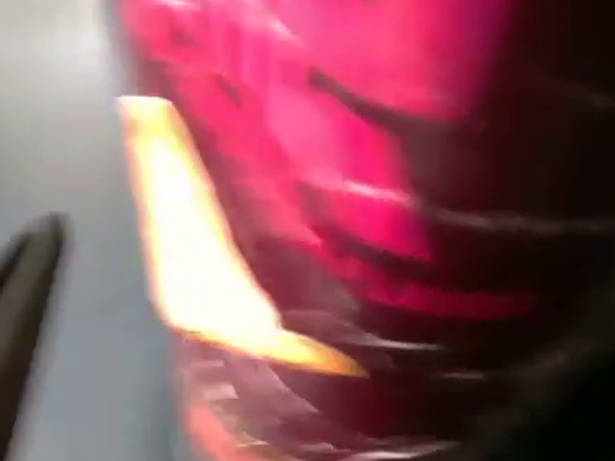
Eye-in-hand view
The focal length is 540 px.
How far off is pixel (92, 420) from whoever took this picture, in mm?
143
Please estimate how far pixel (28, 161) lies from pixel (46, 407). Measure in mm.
115
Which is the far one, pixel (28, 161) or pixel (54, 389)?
pixel (28, 161)
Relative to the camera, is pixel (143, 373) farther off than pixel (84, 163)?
no
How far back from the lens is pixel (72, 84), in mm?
251
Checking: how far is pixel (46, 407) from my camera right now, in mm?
145
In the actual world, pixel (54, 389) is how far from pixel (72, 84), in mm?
162
